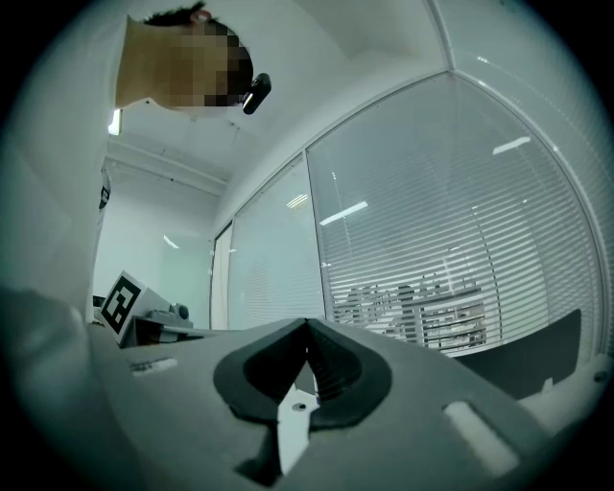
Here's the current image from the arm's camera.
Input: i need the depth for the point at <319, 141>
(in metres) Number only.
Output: 0.985
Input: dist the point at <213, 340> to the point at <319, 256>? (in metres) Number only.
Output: 0.710
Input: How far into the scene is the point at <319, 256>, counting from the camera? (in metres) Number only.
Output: 0.761
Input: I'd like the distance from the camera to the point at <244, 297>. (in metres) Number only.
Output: 1.215
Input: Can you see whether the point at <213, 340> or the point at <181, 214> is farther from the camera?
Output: point at <181, 214>
